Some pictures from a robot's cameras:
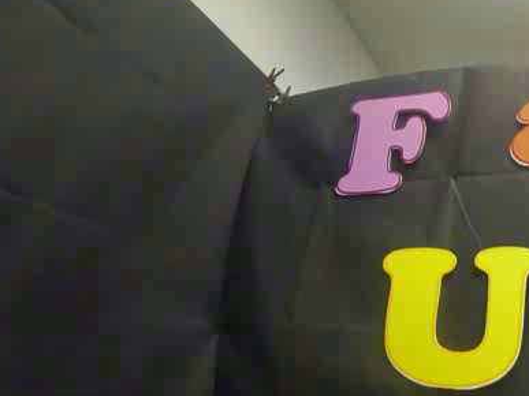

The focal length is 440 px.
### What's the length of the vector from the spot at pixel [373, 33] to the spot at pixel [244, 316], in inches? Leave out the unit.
91.9

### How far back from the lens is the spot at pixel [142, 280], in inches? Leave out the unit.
35.1

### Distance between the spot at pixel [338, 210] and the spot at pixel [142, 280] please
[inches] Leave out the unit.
17.7

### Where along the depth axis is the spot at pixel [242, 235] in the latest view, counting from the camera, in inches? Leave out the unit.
42.1

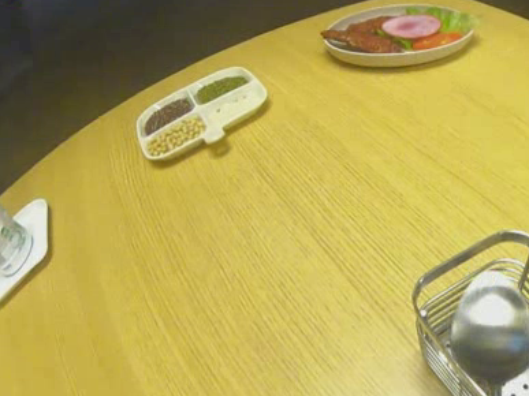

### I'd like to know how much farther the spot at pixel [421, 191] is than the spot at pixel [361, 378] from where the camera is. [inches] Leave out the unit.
3.6

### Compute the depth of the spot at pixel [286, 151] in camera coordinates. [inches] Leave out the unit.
16.9

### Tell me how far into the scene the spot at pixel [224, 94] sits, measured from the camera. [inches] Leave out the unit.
21.0

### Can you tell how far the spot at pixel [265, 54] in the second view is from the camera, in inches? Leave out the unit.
24.5

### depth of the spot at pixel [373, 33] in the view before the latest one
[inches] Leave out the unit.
103.8

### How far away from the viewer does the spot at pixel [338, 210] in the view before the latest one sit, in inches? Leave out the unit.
36.9

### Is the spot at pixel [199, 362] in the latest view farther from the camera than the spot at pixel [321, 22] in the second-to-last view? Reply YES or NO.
NO.

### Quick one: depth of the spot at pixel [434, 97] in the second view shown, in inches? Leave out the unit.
17.2

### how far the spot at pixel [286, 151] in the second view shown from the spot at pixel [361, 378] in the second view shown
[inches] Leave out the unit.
10.0

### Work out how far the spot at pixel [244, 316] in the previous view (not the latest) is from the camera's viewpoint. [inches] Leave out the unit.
37.7

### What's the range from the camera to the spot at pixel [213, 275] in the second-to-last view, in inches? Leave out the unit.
40.9

